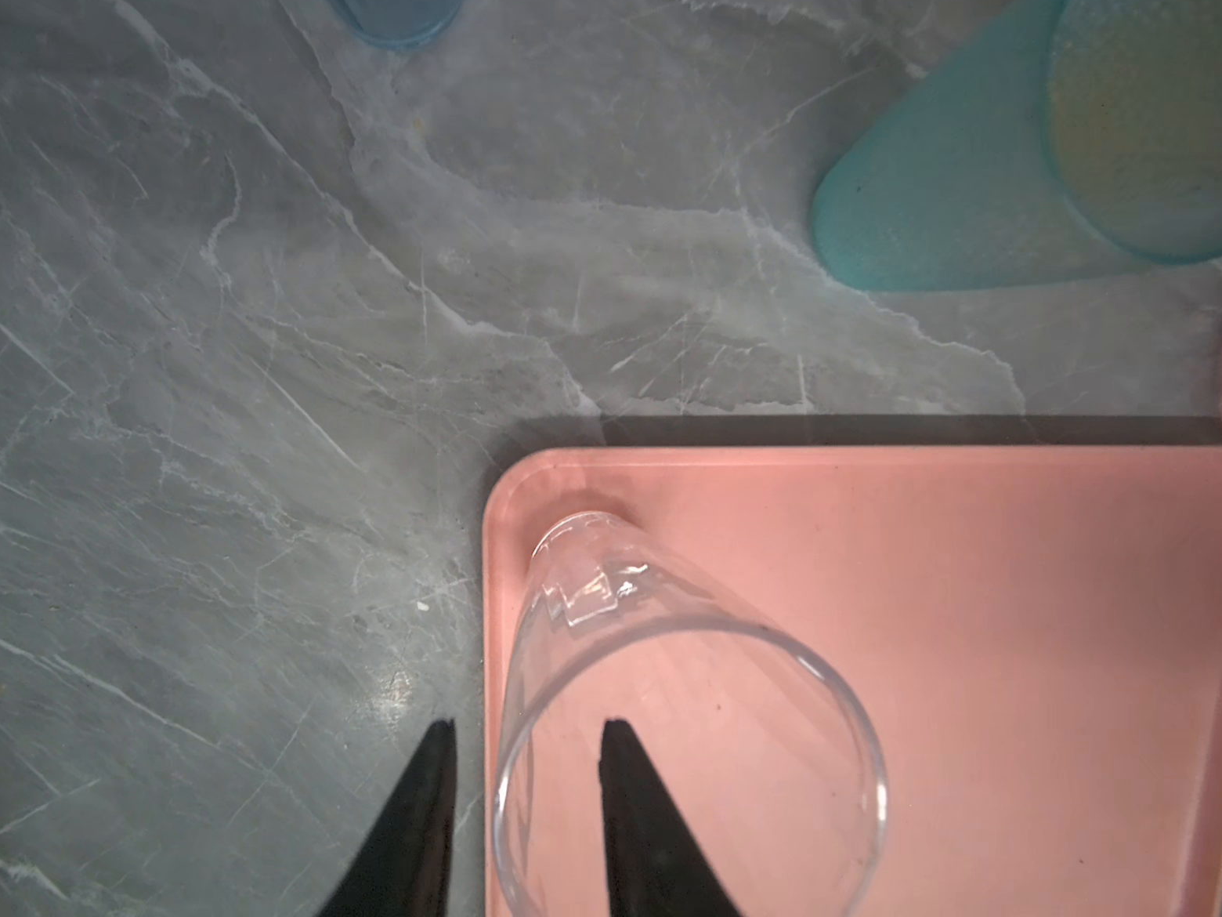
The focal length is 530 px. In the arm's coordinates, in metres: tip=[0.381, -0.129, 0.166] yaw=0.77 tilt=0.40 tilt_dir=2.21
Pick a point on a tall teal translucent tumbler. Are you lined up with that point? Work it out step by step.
Tall teal translucent tumbler: at (1103, 144)
Going straight down, the gripper lands at: (536, 724)
Offset right in the image ≈ 0.133 m
Offset up in the image ≈ 0.114 m
Image right, in the arm's axes = (cos(yaw), sin(yaw)) = (cos(0.77), sin(0.77)) = (0.718, 0.696)
Image up, in the arm's axes = (-sin(yaw), cos(yaw)) = (-0.696, 0.718)
Move = offset right * image right + offset up * image up = 0.133 * (0.718, 0.696) + 0.114 * (-0.696, 0.718) = (0.016, 0.174) m
New position = tip + move = (0.381, -0.129) + (0.016, 0.174) = (0.397, 0.045) m
Length of the move = sqrt(0.016^2 + 0.174^2) = 0.175 m
Lined up (within 0.02 m)? 0.175 >= 0.02, so no
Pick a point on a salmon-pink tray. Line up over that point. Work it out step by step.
Salmon-pink tray: at (1035, 598)
Going straight down, the gripper lands at: (536, 724)
Offset right in the image ≈ 0.252 m
Offset up in the image ≈ -0.031 m (measured in the arm's xy plane; from this camera angle, the point appears above the landing spot)
Image right, in the arm's axes = (cos(yaw), sin(yaw)) = (cos(0.77), sin(0.77)) = (0.718, 0.696)
Image up, in the arm's axes = (-sin(yaw), cos(yaw)) = (-0.696, 0.718)
Move = offset right * image right + offset up * image up = 0.252 * (0.718, 0.696) + (-0.031) * (-0.696, 0.718) = (0.203, 0.153) m
New position = tip + move = (0.381, -0.129) + (0.203, 0.153) = (0.584, 0.024) m
Length of the move = sqrt(0.203^2 + 0.153^2) = 0.254 m
Lined up before moving (within 0.02 m)? 0.254 >= 0.02, so no
